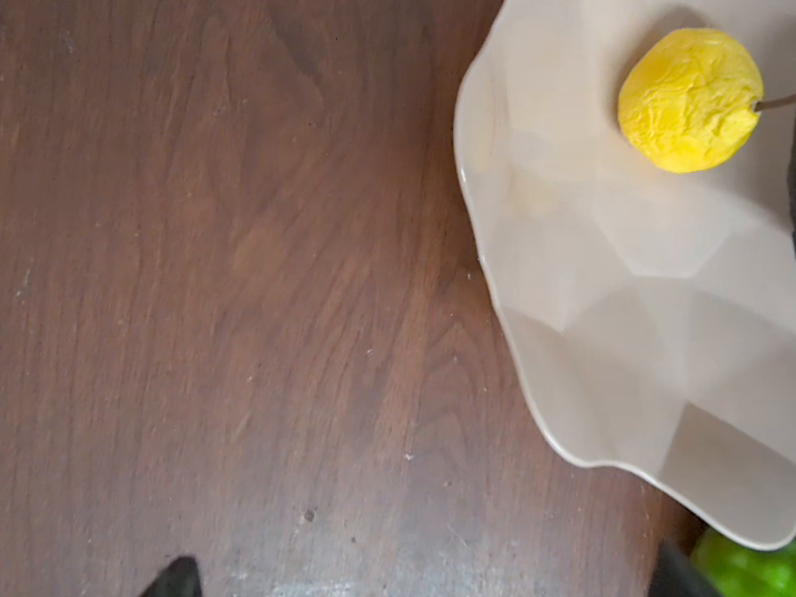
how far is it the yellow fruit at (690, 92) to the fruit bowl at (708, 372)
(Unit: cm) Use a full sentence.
From the yellow fruit at (690, 92) to the fruit bowl at (708, 372) it is 11.4 centimeters.

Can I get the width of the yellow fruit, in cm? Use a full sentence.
Width-wise, the yellow fruit comes in at 5.1 centimeters.

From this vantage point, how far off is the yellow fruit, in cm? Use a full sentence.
The camera sees the yellow fruit at a depth of 23.0 centimeters.

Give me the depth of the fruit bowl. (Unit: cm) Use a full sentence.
The photo places the fruit bowl at a depth of 25.8 centimeters.

